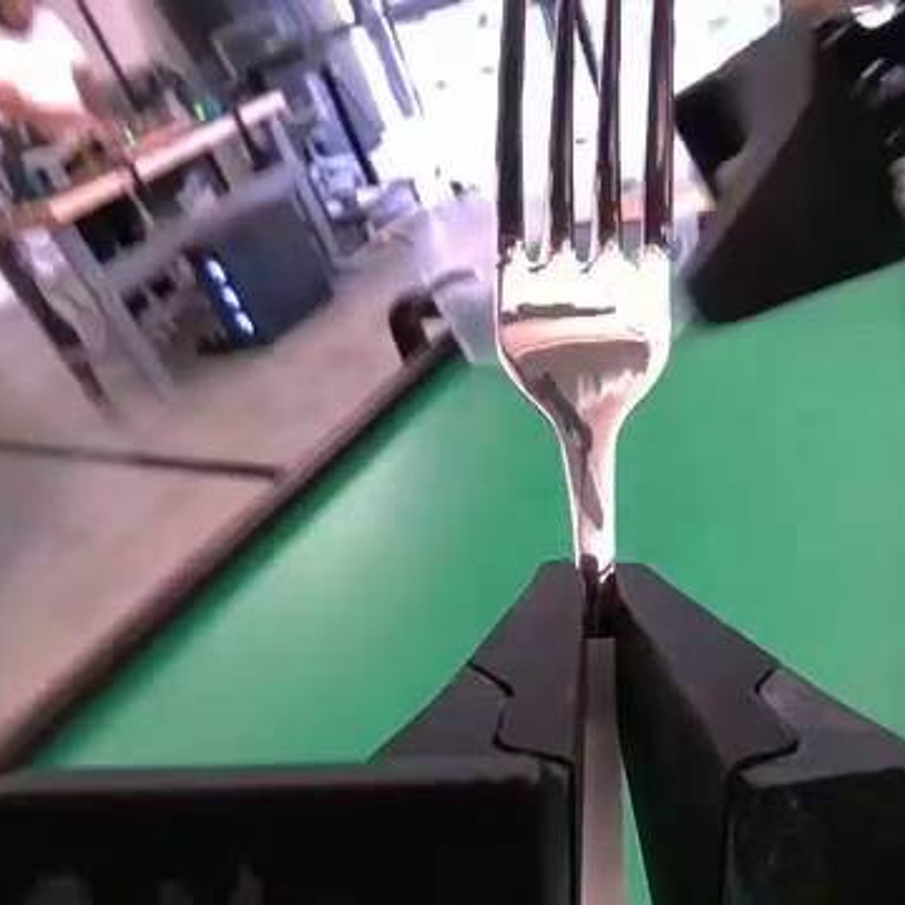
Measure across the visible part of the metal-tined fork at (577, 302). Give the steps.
Physical span ≈ 2.2 cm
Endpoints: (496, 302), (669, 302)
Span in the image = 669 − 496 = 173 px
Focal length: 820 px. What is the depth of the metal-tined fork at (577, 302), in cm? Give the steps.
Depth = focal length × physical span / span in the image = 820 × 2.2 / 173 = 10.4 cm
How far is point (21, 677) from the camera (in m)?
2.05
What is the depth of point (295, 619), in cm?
48.4
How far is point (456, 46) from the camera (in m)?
4.35
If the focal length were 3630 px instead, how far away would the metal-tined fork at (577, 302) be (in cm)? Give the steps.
Depth = focal length × physical span / span in the image = 3630 × 2.2 / 173 = 46.2 cm
